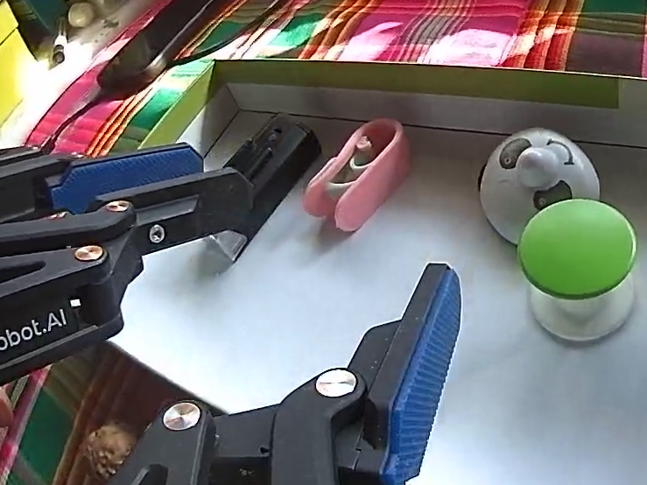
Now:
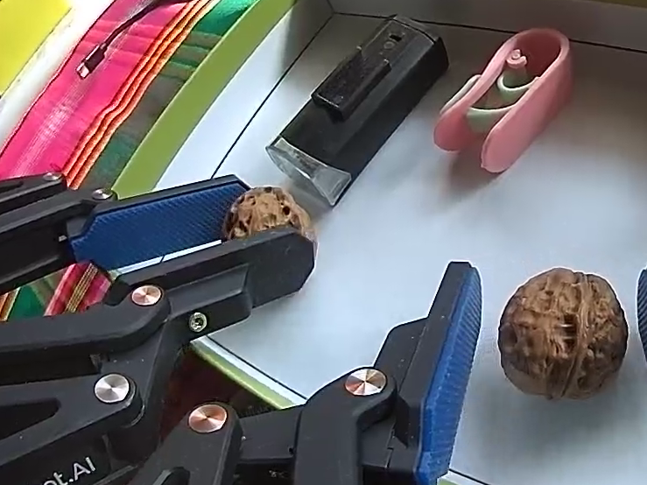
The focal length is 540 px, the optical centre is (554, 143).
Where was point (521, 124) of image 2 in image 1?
[364, 193]
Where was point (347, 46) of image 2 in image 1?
[243, 138]
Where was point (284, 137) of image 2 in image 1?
hidden
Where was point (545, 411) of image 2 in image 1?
hidden
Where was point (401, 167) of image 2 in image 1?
[284, 230]
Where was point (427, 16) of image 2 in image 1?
[306, 111]
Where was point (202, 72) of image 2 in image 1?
hidden
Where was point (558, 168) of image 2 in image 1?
[395, 227]
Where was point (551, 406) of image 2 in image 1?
hidden
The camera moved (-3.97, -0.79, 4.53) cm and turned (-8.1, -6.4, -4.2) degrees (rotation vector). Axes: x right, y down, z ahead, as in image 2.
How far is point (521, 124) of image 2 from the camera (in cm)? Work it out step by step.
Match in image 1: (364, 193)
Lens distortion: too large to triangulate
Depth ≈ 15.6 cm
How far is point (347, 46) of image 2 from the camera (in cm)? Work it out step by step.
Match in image 1: (243, 138)
Lens distortion: too large to triangulate
Depth ≈ 20.6 cm
